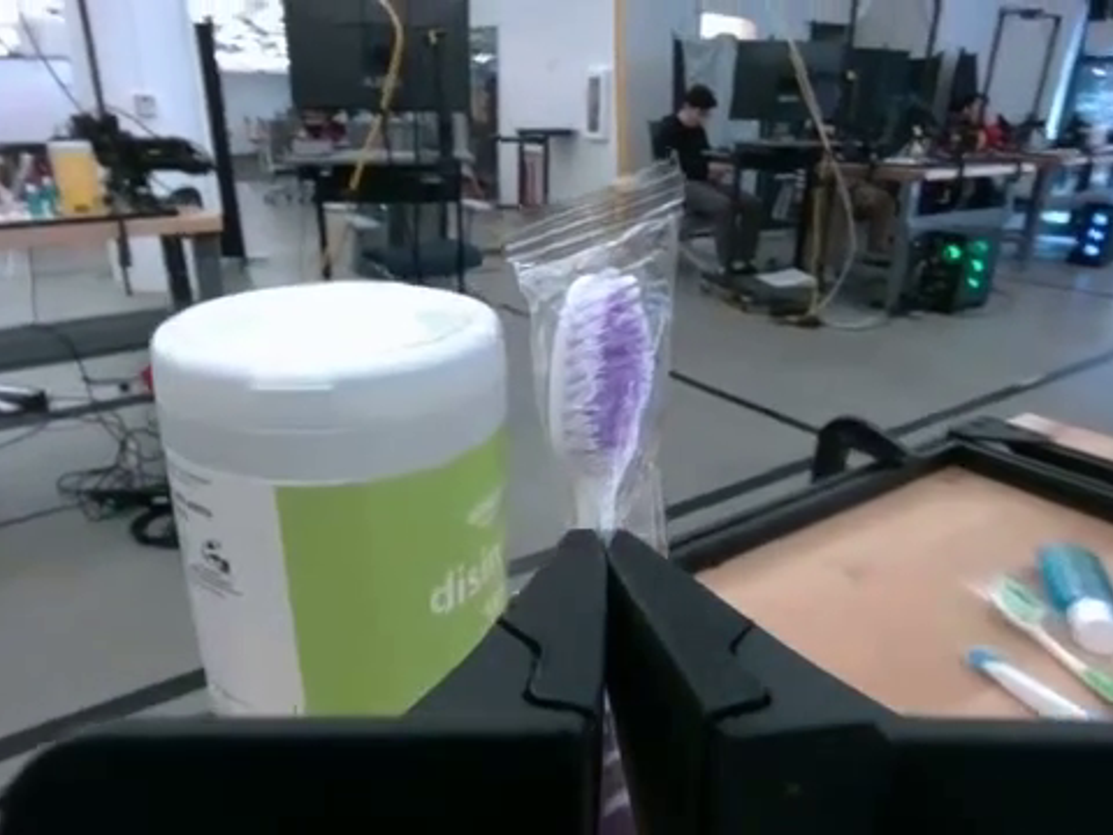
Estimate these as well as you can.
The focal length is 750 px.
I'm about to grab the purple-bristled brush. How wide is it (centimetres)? About 1.3 centimetres.
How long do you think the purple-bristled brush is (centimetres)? Estimated 3.7 centimetres.
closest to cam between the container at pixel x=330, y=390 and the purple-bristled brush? I'd say the purple-bristled brush.
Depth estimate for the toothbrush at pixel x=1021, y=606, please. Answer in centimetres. Depth: 42.4 centimetres.
